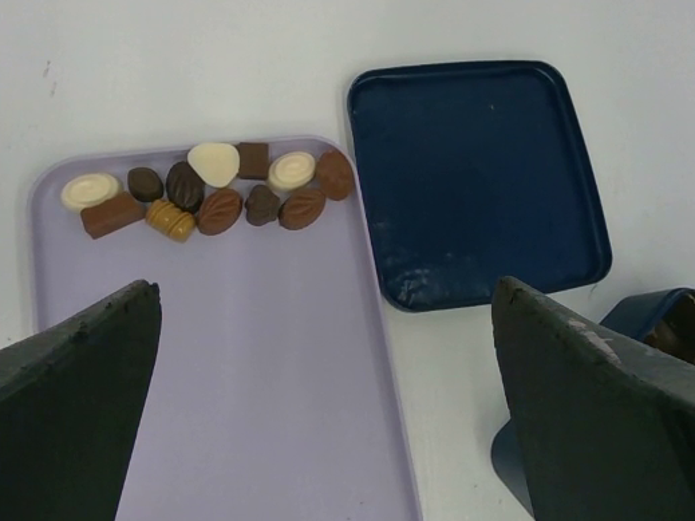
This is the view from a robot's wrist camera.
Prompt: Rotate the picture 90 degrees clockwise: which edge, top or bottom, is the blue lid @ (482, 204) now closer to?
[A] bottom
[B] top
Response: [A] bottom

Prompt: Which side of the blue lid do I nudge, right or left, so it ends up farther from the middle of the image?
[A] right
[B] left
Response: [B] left

